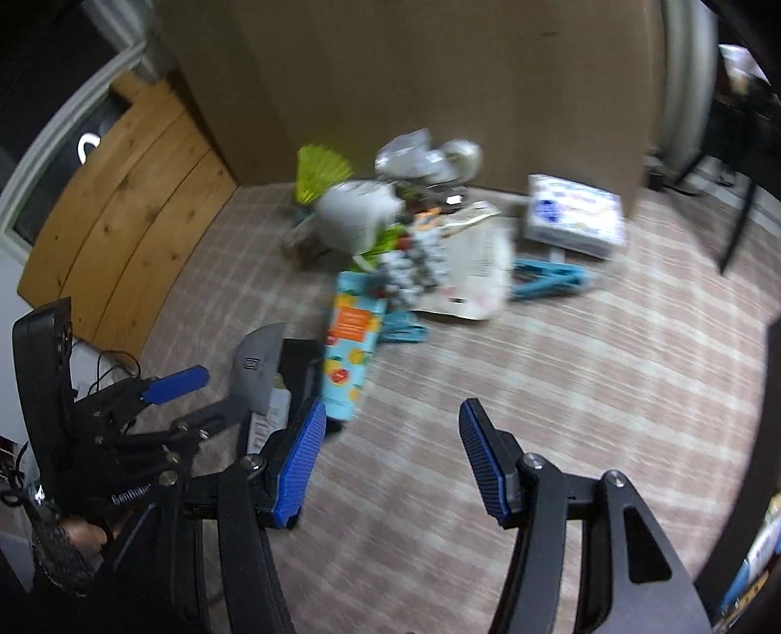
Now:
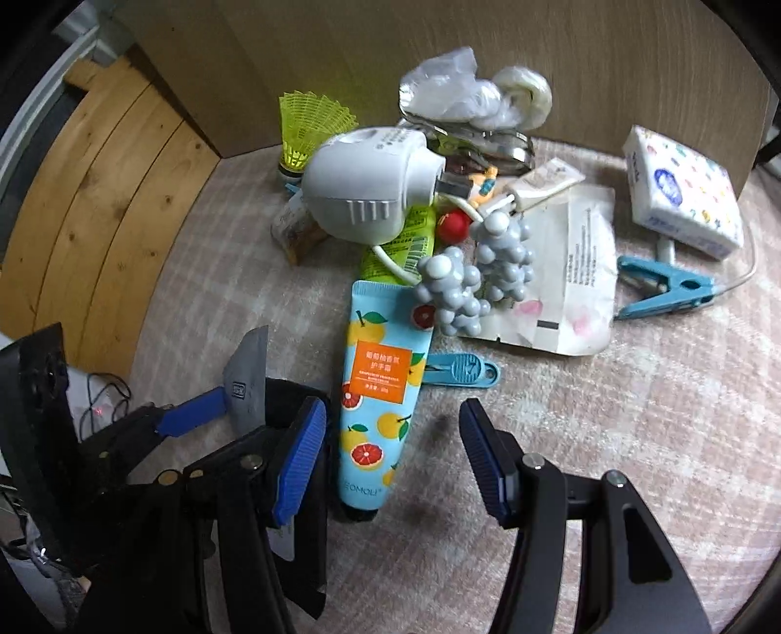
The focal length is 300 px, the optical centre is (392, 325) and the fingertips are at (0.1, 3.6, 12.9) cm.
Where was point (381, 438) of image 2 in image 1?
[350, 364]
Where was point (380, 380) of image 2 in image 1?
[352, 328]
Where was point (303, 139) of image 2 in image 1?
[311, 181]
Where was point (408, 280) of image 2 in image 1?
[375, 275]
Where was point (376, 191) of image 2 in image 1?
[358, 222]
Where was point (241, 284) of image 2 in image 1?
[256, 283]
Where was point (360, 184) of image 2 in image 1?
[349, 217]
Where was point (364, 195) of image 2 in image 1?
[351, 224]
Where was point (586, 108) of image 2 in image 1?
[510, 164]
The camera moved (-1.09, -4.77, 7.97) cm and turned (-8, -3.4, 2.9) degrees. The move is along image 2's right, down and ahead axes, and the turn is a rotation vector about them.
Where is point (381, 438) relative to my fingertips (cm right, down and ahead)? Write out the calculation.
Match in image 1: (350, 364)
Lens distortion: small
With the camera's turn undone = (350, 364) rotated by (8, 3.4, -2.9) degrees = (369, 323)
Shift in y = 323 - 438 = -115 px
Pixels from centre = 323 - 325 = -2 px
Depth = (focal length · move down - pixels from centre · move ahead) / shift = (300 · (-4.77) - (-2) · 7.97) / (-115) = (-1431 - (-15.94)) / (-115) = -1415.06 / (-115) = 12.3 cm
Right of the camera ≈ -0.5 cm
Down from the camera ≈ 4.9 cm
From the fingertips = (right, down, depth) - fingertips = (-0.5, 4.9, 12.3) - (0.1, 3.6, 12.9) = (-0.6, 1.3, -0.6) cm
Between the fingers? maybe
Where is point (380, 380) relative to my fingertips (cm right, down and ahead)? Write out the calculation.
Match in image 1: (352, 328)
Lens distortion: small
With the camera's turn undone = (352, 328) rotated by (8, 3.4, -2.9) degrees = (369, 288)
Shift in y = 288 - 380 = -92 px
Pixels from centre = 288 - 325 = -37 px
Depth = (focal length · move down - pixels from centre · move ahead) / shift = (300 · (-4.77) - (-37) · 7.97) / (-92) = (-1431 - (-294.89)) / (-92) = -1136.11 / (-92) = 12.3 cm
Right of the camera = (x - centre x) · depth / focal length = (380 - 392) · 12.3 / 300 = -0.5 cm
Down from the camera = (y - centre y) · depth / focal length = (380 - 325) · 12.3 / 300 = 2.3 cm
From the fingertips = (right, down, depth) - fingertips = (-0.5, 2.3, 12.3) - (0.1, 3.6, 12.9) = (-0.6, -1.3, -0.6) cm
Between the fingers? maybe
